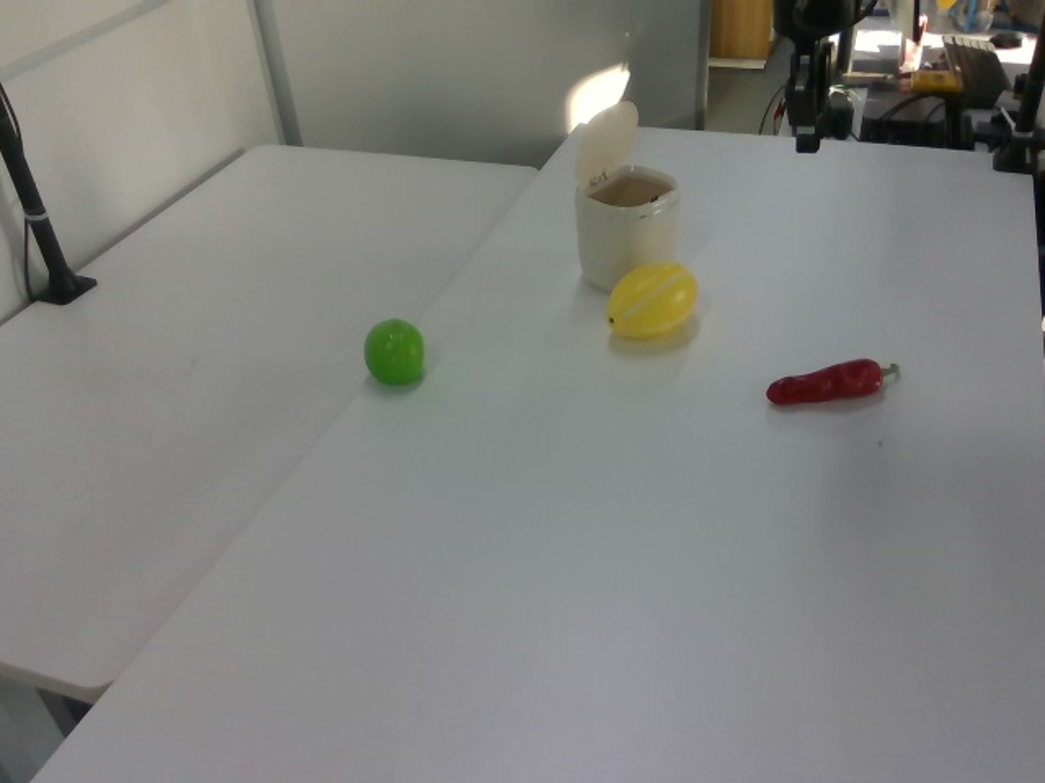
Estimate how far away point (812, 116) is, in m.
0.973
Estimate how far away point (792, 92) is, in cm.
94.3
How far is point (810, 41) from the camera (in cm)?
93.3
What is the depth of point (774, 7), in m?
0.944
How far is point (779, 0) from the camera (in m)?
0.931
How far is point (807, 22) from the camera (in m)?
0.923
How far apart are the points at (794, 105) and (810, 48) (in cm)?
5.4
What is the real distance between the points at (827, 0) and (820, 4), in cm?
0.6
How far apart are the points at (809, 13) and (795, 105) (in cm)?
8.4
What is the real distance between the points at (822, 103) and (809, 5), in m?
0.120
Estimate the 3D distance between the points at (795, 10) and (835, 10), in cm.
3.5
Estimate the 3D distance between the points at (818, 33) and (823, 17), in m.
0.015
